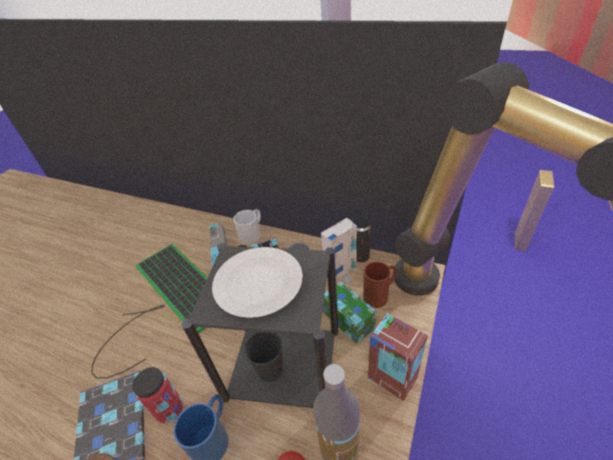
Of the two, the book at <110, 422> and the box at <342, 245>, which one is farther back?
A. the book
B. the box
B. the box
I'd like the distance from the camera to the plate at <257, 282>.
A. 35.3 cm
B. 9.7 cm
C. 18.5 cm
D. 67.6 cm
D. 67.6 cm
What's the z-distance of point <112, 449> from the camera?
A. 74.3 cm
B. 127.7 cm
A. 74.3 cm
Quick sanity check: point <6, 182> more than 300 cm out from the camera?
A. Yes
B. No
B. No
Along the viewing direction, how far away is point <354, 268>?
A. 62.6 cm
B. 107.1 cm
C. 183.2 cm
D. 36.6 cm
B. 107.1 cm
